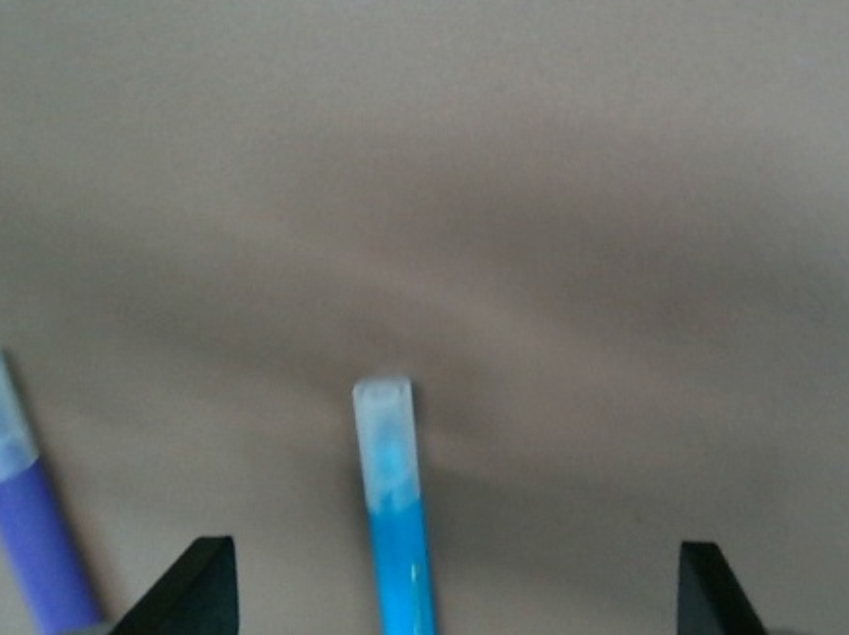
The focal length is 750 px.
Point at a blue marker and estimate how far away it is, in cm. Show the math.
Pixel: (383, 399)
Opposite edges: (375, 566), (429, 561)
Span in pixels = √((429 - 375)² + (566 - 561)²) = 54 px
Real span ≈ 1.6 cm
Depth = focal length × real span / span in pixels = 750 × 1.6 / 54 = 22.2 cm
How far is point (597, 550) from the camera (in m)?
0.224
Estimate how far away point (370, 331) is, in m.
0.202
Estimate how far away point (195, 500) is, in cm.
22.1
